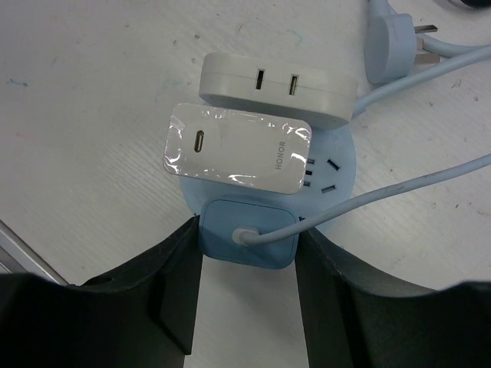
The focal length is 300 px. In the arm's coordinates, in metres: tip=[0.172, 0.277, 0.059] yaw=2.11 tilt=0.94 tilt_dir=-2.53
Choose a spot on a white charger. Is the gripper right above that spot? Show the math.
White charger: at (230, 149)
Where the gripper would land: (248, 225)
Error right in the image ~ -0.003 m
Error up in the image ~ 0.031 m
Image right, in the arm's axes = (cos(yaw), sin(yaw)) = (cos(2.11), sin(2.11)) = (-0.513, 0.858)
Image up, in the arm's axes = (-sin(yaw), cos(yaw)) = (-0.858, -0.513)
Move = error right * image right + error up * image up = -0.003 * (-0.513, 0.858) + 0.031 * (-0.858, -0.513) = (-0.025, -0.018) m
Target = tip + move = (0.172, 0.277) + (-0.025, -0.018) = (0.147, 0.259) m
Distance to move = sqrt((-0.025)**2 + (-0.018)**2) = 0.031 m
Lined up (within 0.02 m)? 0.031 >= 0.02, so no
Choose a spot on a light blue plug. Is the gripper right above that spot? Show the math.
Light blue plug: at (247, 244)
Where the gripper would land: (248, 225)
Error right in the image ~ 0.002 m
Error up in the image ~ -0.006 m
Image right, in the arm's axes = (cos(yaw), sin(yaw)) = (cos(2.11), sin(2.11)) = (-0.513, 0.858)
Image up, in the arm's axes = (-sin(yaw), cos(yaw)) = (-0.858, -0.513)
Move = error right * image right + error up * image up = 0.002 * (-0.513, 0.858) + (-0.006) * (-0.858, -0.513) = (0.004, 0.005) m
Target = tip + move = (0.172, 0.277) + (0.004, 0.005) = (0.176, 0.282) m
Distance to move = sqrt(0.004**2 + 0.005**2) = 0.006 m
Lined up (within 0.02 m)? 0.006 < 0.02, so yes
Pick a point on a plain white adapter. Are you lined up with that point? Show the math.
Plain white adapter: at (276, 84)
Where the gripper would land: (248, 225)
Error right in the image ~ 0.014 m
Error up in the image ~ 0.055 m
Image right, in the arm's axes = (cos(yaw), sin(yaw)) = (cos(2.11), sin(2.11)) = (-0.513, 0.858)
Image up, in the arm's axes = (-sin(yaw), cos(yaw)) = (-0.858, -0.513)
Move = error right * image right + error up * image up = 0.014 * (-0.513, 0.858) + 0.055 * (-0.858, -0.513) = (-0.054, -0.016) m
Target = tip + move = (0.172, 0.277) + (-0.054, -0.016) = (0.118, 0.261) m
Distance to move = sqrt((-0.054)**2 + (-0.016)**2) = 0.056 m
Lined up (within 0.02 m)? 0.056 >= 0.02, so no
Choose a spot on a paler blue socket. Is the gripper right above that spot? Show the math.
Paler blue socket: at (337, 176)
Where the gripper would land: (248, 225)
Error right in the image ~ 0.050 m
Error up in the image ~ 0.027 m
Image right, in the arm's axes = (cos(yaw), sin(yaw)) = (cos(2.11), sin(2.11)) = (-0.513, 0.858)
Image up, in the arm's axes = (-sin(yaw), cos(yaw)) = (-0.858, -0.513)
Move = error right * image right + error up * image up = 0.050 * (-0.513, 0.858) + 0.027 * (-0.858, -0.513) = (-0.049, 0.029) m
Target = tip + move = (0.172, 0.277) + (-0.049, 0.029) = (0.123, 0.306) m
Distance to move = sqrt((-0.049)**2 + 0.029**2) = 0.057 m
Lined up (within 0.02 m)? 0.057 >= 0.02, so no
